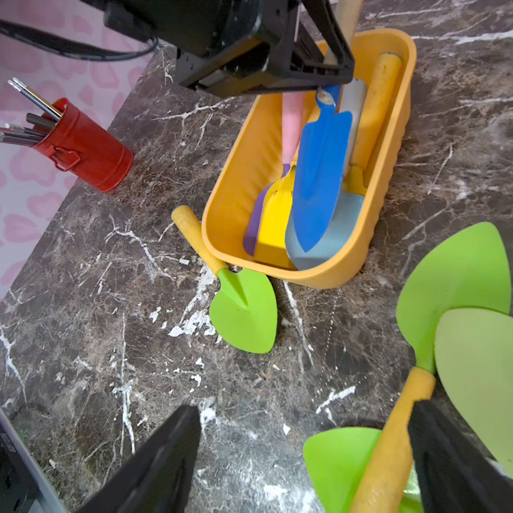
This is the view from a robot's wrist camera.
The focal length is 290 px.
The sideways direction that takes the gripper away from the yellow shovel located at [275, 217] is right.
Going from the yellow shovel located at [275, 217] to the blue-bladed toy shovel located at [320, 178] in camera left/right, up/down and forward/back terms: 1.6 inches right, 0.9 inches up and 2.4 inches back.
